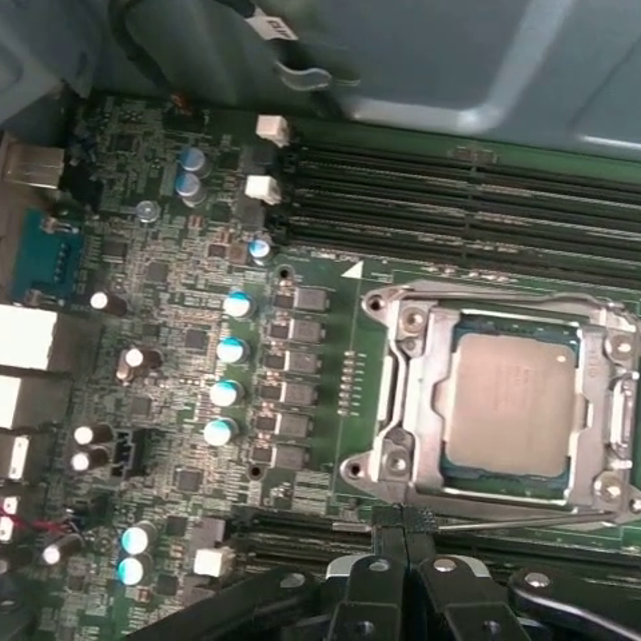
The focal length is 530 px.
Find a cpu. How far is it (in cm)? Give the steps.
Position in the image: (506, 402)
Edge pixels: (436, 393), (573, 416)
Apparent span = √((573 − 436)² + (416 − 393)²) = 139 px
Real span ≈ 4.6 cm
Depth = focal length × real span ÷ apparent span = 530 × 4.6 ÷ 139 = 17.5 cm
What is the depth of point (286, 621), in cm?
10.2
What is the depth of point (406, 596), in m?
0.108
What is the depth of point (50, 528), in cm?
15.2
